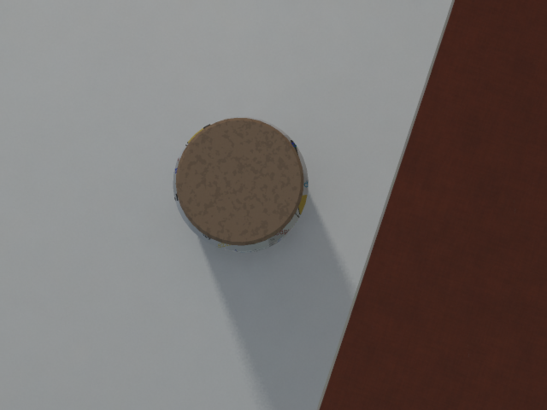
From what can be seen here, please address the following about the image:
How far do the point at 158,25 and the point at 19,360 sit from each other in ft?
0.871

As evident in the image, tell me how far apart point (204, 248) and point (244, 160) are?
12.9cm

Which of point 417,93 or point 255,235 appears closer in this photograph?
point 255,235

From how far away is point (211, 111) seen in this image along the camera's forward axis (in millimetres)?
748

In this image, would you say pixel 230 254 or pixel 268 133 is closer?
pixel 268 133

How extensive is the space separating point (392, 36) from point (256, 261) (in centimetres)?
19.5

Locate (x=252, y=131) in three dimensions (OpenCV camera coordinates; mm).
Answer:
(-13, -46, 633)

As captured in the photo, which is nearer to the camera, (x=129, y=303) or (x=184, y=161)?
(x=184, y=161)

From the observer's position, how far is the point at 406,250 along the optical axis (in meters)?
1.590

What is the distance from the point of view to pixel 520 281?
158.7 centimetres

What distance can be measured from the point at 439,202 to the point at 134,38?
926mm

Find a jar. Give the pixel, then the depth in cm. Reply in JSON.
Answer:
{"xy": [240, 184], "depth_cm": 63.1}

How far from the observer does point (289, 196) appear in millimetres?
630

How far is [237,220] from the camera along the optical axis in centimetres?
62.9

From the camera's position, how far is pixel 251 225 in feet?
2.065

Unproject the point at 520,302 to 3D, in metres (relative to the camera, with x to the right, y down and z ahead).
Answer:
(0.386, 0.153, 1.585)

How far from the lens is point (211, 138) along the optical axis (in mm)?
632

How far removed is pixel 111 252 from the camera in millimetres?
742
